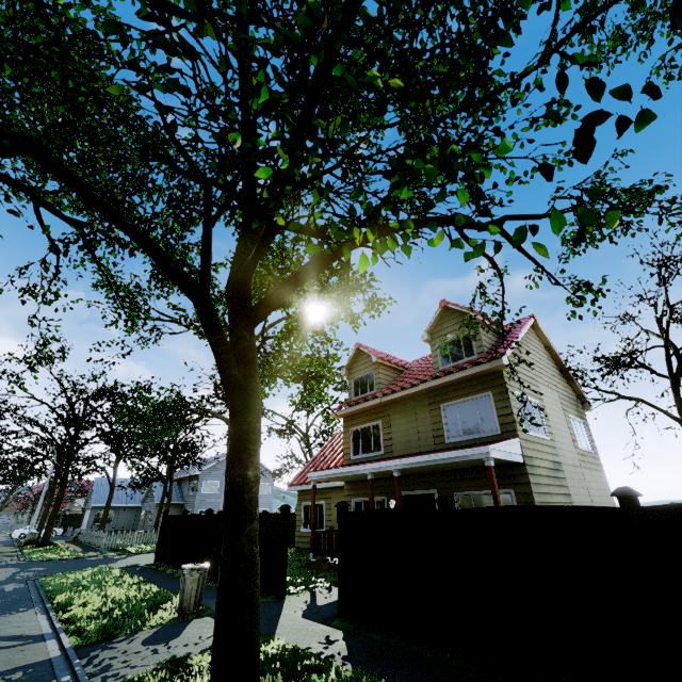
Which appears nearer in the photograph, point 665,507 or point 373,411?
point 665,507

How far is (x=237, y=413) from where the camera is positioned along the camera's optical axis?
5832 millimetres

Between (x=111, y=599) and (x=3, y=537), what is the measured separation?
54.2 metres

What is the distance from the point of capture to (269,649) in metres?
5.58

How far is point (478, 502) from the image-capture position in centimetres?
1072

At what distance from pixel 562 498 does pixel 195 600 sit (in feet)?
35.7

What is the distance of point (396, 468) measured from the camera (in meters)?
11.0

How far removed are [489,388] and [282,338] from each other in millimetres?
7276

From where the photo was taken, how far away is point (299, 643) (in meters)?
6.00

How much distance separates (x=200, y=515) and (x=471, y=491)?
10848 millimetres

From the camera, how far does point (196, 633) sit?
667 cm

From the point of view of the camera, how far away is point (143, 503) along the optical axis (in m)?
43.2

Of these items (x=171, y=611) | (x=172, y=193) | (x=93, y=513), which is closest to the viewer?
(x=171, y=611)

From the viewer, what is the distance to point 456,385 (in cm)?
1245

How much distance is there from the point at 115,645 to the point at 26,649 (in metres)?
1.66

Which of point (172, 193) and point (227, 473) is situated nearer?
point (227, 473)

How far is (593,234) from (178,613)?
1558 centimetres

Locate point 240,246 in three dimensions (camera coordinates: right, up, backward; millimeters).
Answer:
(-2131, 1995, -7215)

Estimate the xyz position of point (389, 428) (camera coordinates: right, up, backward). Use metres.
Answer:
(2.03, -3.68, -14.26)

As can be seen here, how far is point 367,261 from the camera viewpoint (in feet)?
9.80

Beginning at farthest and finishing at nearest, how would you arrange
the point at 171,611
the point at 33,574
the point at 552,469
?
the point at 33,574 > the point at 552,469 > the point at 171,611

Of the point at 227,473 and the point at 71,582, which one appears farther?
the point at 71,582

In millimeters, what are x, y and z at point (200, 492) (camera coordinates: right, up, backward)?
(-16104, -17451, -39188)
